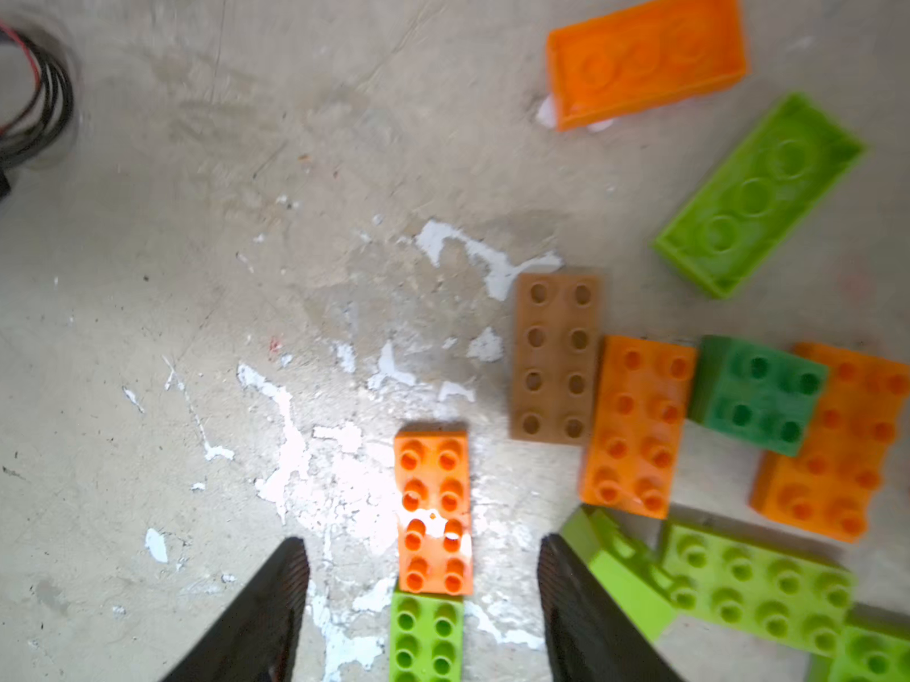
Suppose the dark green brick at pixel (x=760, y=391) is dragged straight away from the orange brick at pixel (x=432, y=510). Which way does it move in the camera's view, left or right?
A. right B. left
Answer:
A
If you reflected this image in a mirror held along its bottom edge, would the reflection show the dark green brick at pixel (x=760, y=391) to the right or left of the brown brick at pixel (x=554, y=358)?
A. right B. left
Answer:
A
